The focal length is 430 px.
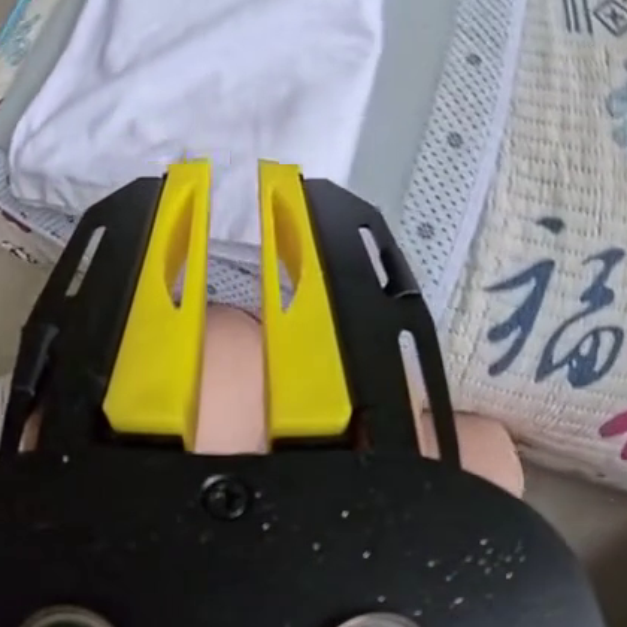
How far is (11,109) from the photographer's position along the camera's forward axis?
0.391 metres

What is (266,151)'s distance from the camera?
11.25 inches

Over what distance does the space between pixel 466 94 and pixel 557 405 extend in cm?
24.5

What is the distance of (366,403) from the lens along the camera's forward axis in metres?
0.072

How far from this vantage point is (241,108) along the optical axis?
29.0cm

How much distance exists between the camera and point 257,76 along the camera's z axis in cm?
29.1

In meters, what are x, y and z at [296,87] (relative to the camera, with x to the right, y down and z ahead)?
(-0.010, -0.167, 0.286)

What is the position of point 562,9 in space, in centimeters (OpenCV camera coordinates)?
(23.3, -23.7, 27.3)

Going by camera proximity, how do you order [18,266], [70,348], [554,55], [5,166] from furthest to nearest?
[18,266]
[5,166]
[554,55]
[70,348]

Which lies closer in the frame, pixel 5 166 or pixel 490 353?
pixel 490 353

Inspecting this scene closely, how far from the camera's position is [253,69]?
0.292m

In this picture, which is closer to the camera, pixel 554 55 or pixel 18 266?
pixel 554 55

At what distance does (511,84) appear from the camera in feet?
0.946

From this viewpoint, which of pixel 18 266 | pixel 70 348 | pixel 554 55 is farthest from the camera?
pixel 18 266

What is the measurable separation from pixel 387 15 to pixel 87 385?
14.30 inches

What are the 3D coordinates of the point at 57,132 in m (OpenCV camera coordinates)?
(-0.245, -0.163, 0.328)

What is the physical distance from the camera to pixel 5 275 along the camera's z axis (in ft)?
3.933

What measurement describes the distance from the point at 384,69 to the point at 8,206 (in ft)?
1.516

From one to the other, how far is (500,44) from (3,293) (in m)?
1.521

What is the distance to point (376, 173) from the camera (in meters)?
0.304

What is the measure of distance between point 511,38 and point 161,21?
32.8 cm

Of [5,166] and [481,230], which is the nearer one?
[481,230]

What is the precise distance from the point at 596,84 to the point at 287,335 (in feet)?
1.158
